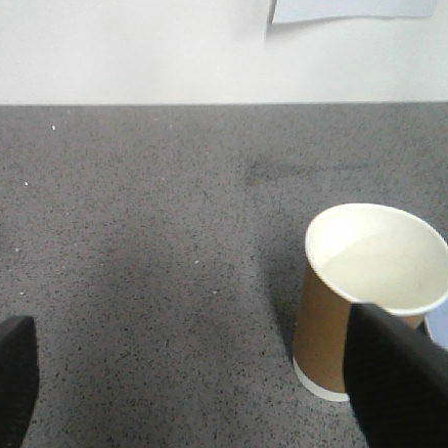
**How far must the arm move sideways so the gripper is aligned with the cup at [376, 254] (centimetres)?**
13.3 centimetres to the right

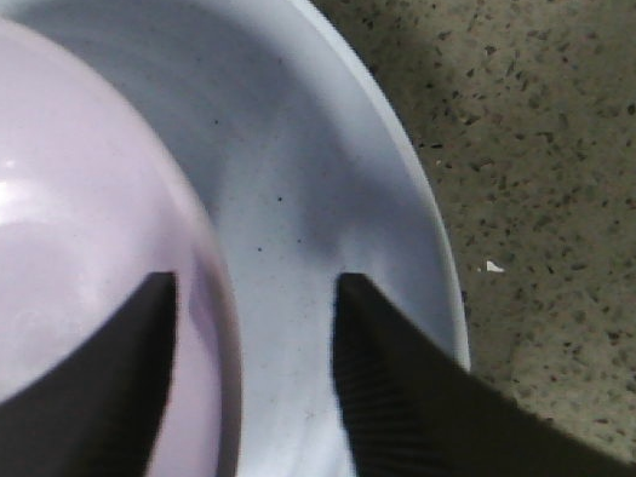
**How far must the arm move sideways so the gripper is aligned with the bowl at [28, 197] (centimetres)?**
5.8 centimetres to the left

